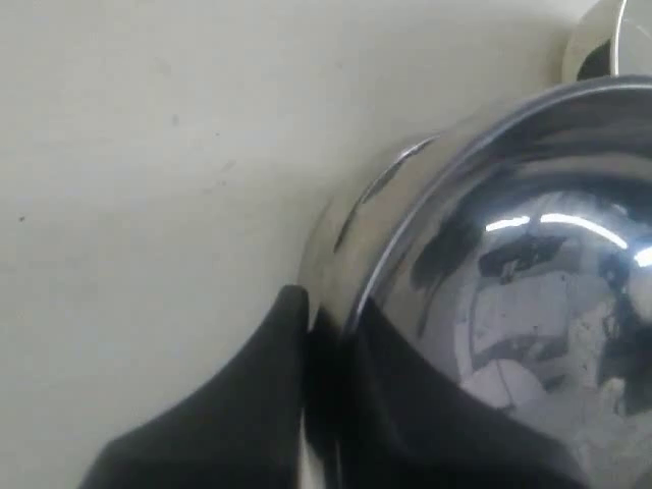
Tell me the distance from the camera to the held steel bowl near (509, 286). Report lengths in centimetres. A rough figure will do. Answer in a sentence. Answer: The held steel bowl near (509, 286) lies at roughly 16 cm from the camera.
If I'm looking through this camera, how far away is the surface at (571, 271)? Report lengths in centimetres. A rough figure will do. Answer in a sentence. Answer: The camera sees the surface at (571, 271) at a depth of 17 cm.
